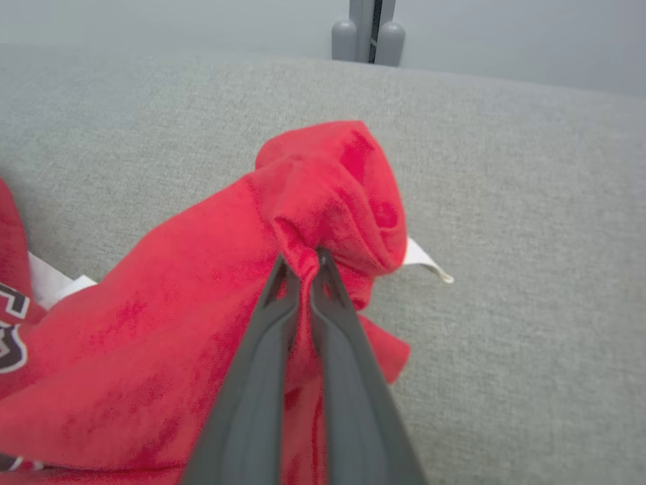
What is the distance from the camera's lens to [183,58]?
27.5cm

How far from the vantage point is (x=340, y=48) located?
49.8cm

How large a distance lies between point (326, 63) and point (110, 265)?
0.217m

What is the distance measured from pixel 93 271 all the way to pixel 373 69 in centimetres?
24.1

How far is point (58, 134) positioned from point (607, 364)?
0.351 m

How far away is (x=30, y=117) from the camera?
0.234 metres

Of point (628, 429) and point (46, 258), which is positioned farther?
point (46, 258)

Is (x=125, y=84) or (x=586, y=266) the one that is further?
(x=125, y=84)

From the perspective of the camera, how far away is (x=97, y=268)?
170mm

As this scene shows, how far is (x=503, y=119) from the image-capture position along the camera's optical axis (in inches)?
8.80

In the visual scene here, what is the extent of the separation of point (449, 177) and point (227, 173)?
13.3 cm

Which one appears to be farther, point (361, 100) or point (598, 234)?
point (361, 100)

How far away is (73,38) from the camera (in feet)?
1.953

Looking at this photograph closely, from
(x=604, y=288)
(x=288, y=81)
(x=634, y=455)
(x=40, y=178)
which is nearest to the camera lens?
(x=634, y=455)

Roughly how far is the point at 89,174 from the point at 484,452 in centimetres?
25.9

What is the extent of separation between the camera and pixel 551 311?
157 mm

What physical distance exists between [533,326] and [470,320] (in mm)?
29

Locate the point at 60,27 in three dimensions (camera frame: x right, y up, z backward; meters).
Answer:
(-0.500, 0.410, -0.577)

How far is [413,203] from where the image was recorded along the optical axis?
0.186m

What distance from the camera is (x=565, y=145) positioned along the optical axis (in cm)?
21.0

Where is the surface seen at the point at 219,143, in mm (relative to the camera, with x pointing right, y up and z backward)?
(-68, 65, -212)

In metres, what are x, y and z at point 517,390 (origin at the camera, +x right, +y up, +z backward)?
(0.083, -0.063, -0.142)

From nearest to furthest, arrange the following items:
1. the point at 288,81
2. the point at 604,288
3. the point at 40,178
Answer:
the point at 604,288 → the point at 40,178 → the point at 288,81
